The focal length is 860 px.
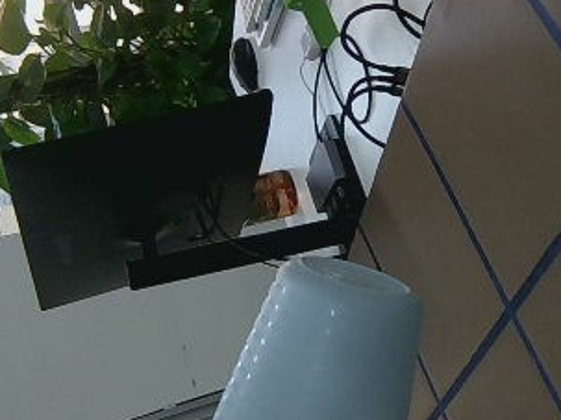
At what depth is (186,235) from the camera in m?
1.276

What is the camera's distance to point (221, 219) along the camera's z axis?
126.4 centimetres

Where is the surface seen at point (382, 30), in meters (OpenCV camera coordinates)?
(0.123, -0.217, 1.026)

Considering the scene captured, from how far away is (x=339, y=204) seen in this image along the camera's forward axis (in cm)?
124.5

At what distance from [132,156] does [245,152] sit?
15.4 centimetres

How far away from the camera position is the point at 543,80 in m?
0.597

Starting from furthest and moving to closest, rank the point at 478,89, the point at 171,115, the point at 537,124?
the point at 171,115
the point at 478,89
the point at 537,124

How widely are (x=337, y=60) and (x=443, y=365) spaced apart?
0.472m

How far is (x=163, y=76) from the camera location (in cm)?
309.2

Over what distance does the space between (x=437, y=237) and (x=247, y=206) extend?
0.470m

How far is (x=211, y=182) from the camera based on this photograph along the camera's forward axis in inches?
45.79

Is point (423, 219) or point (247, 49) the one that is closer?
point (423, 219)

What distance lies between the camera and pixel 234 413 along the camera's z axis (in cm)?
38.3

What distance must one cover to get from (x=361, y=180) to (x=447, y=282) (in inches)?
14.78

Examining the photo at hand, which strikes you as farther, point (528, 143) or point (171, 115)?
point (171, 115)

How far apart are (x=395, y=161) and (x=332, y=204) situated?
15.76 inches

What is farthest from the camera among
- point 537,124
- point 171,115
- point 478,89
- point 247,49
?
point 247,49

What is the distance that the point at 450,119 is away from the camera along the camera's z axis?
2.452ft

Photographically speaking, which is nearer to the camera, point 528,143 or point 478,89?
point 528,143

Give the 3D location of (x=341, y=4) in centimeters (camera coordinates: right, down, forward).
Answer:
(8.1, -27.4, 113.2)

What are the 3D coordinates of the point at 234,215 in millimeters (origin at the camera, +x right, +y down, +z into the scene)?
(-67, 8, 1272)

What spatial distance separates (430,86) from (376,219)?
24.3cm

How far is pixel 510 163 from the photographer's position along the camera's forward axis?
0.670 m
